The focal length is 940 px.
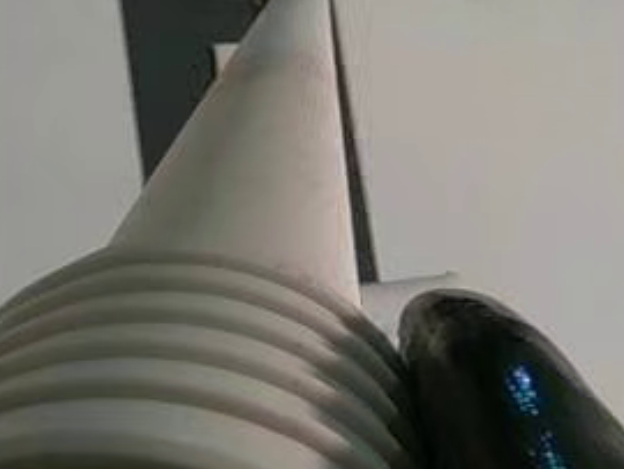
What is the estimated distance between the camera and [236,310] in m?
0.072

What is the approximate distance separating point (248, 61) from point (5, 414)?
0.115 meters

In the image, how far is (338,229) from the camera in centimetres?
11.5

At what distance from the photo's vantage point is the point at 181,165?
11.7 cm

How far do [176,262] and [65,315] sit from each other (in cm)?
1.0

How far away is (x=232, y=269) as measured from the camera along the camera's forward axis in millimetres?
76

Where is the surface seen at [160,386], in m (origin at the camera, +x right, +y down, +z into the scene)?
(-0.010, 0.010, 0.064)

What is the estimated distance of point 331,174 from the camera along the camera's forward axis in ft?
0.420

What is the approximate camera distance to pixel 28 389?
0.210 feet

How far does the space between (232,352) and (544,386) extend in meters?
0.023

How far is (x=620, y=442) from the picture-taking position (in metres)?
0.067

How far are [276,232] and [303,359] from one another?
0.029 meters

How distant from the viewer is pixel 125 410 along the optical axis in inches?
2.45

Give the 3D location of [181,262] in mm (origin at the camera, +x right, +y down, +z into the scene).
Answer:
(-11, 2, 77)

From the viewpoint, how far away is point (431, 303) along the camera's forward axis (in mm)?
85

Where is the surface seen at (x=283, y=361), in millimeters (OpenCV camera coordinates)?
(-2, 10, 70)

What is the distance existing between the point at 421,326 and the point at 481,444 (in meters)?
0.017
